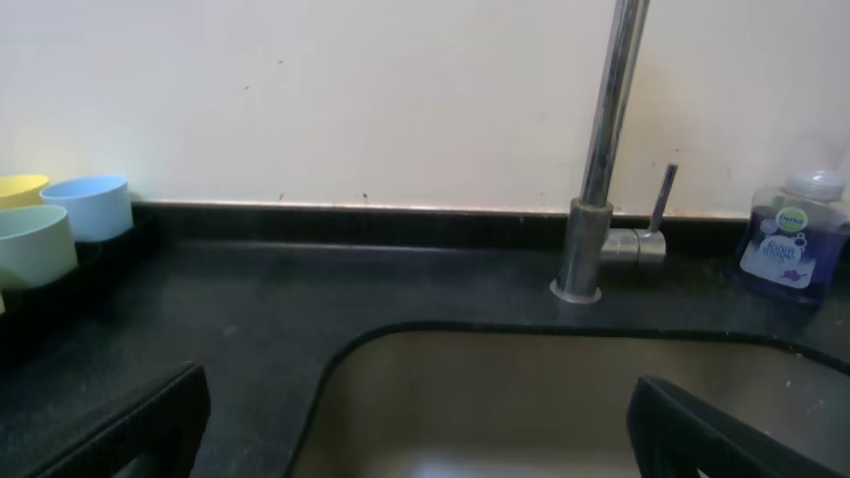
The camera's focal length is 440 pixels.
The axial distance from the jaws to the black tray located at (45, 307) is 0.211 meters.
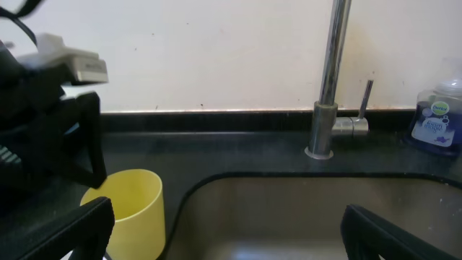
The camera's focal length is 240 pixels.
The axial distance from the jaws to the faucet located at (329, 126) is 0.273 meters.
